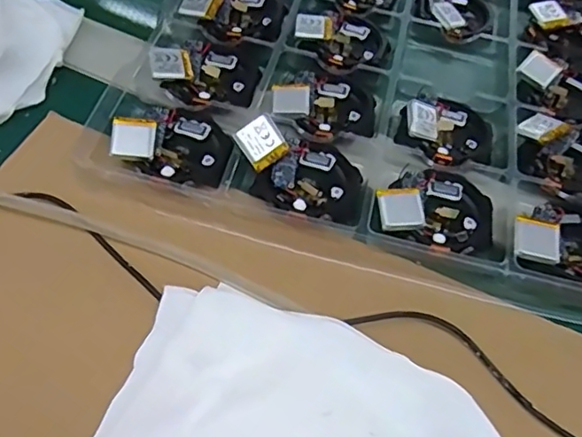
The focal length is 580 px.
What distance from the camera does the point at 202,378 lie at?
239 mm

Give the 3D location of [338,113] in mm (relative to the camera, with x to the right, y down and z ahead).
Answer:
(28, -62, 337)

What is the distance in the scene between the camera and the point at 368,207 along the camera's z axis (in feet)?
0.923

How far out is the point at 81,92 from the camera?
344 millimetres

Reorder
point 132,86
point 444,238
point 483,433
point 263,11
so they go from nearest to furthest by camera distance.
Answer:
point 483,433 < point 444,238 < point 132,86 < point 263,11

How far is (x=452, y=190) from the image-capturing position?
30.6cm

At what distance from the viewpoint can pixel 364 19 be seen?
0.380 metres

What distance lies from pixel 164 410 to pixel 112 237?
90mm

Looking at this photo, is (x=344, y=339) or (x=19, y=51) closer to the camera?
(x=344, y=339)

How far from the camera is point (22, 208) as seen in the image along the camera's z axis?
0.282 m

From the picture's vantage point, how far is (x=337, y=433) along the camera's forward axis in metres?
0.235

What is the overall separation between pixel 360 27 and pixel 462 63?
0.079m

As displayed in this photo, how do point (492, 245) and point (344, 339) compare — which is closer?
point (344, 339)

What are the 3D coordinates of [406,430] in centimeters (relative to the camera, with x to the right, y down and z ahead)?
(4.7, 8.6, 23.5)

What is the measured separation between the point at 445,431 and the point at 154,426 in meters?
0.116

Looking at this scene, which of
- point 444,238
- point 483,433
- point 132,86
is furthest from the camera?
point 132,86

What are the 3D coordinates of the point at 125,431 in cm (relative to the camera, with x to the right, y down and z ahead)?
(-6.5, 8.3, 22.6)

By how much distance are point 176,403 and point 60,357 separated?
0.328ft

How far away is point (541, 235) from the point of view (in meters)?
0.284

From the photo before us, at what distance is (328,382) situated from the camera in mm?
245

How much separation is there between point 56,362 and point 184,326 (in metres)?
0.097

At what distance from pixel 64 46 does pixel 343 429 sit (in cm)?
26.4

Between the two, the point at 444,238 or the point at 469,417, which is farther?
the point at 444,238
